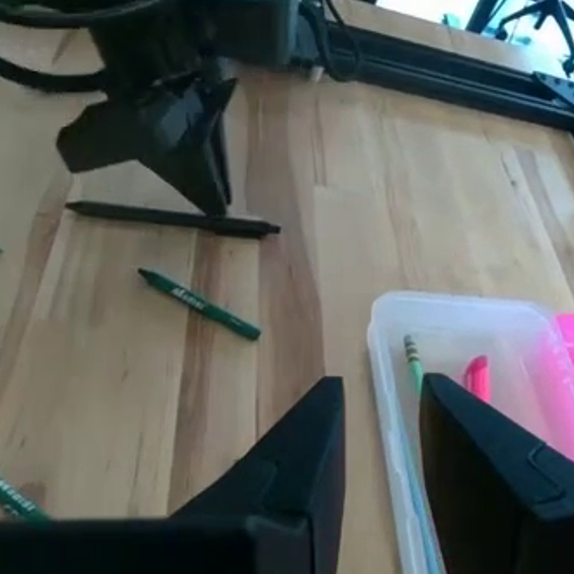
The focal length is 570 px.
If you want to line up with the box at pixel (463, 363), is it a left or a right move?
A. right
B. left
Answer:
A
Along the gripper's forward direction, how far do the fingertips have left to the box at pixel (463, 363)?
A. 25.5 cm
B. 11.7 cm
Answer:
A
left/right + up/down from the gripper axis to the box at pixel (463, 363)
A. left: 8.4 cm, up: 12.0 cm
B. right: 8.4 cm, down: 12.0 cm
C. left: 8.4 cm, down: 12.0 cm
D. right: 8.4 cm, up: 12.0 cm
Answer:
B
